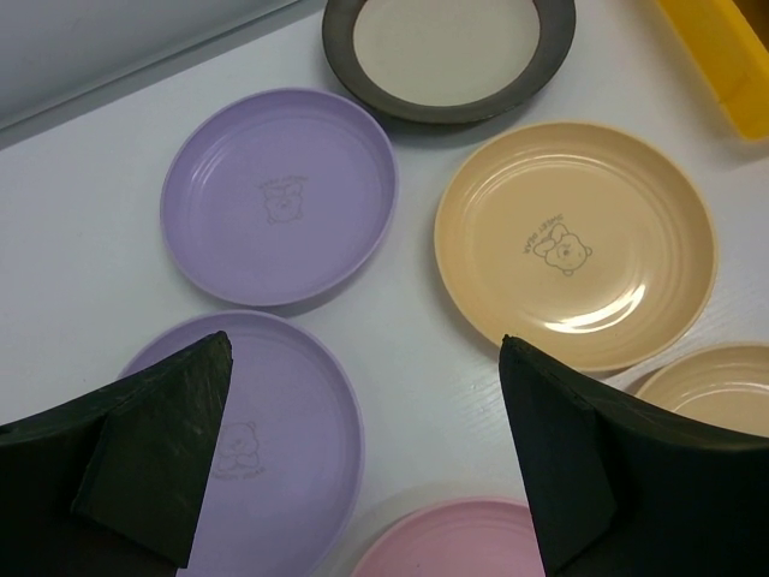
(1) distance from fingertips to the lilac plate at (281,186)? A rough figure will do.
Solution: 29 cm
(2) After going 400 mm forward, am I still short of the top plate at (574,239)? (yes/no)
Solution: No
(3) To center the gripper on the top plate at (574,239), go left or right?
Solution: Right
